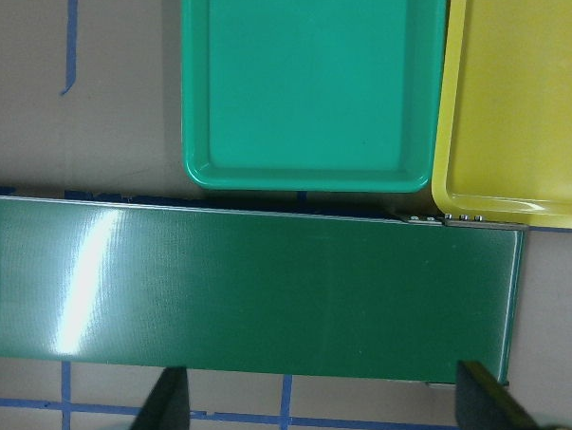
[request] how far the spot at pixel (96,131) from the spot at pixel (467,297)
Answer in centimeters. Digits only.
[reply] 40.4
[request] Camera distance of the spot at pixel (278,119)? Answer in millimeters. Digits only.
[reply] 455
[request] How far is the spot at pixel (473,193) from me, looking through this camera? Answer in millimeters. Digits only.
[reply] 466
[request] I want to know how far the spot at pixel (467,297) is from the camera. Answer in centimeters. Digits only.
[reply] 41.2
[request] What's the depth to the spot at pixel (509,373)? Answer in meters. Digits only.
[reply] 0.495
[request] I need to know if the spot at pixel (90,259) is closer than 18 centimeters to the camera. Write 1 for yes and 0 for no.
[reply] 0
